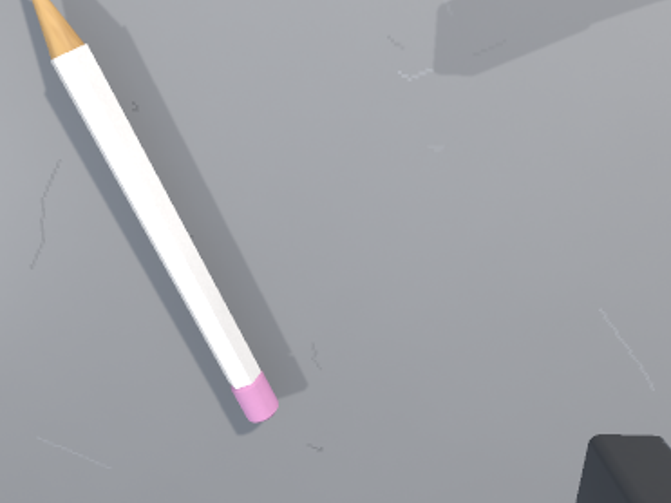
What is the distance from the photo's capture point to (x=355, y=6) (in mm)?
141

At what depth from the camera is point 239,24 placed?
0.465ft

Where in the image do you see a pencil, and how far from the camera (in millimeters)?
(152,207), 149 millimeters

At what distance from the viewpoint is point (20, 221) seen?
6.23 inches

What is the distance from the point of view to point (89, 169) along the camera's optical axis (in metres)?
0.154

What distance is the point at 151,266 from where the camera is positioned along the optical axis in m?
0.164

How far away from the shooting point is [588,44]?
0.482ft

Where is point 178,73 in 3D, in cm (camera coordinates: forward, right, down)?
(14.5, -3.5, -3.9)

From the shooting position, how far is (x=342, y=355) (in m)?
0.176

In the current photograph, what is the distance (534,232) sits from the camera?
16.4cm
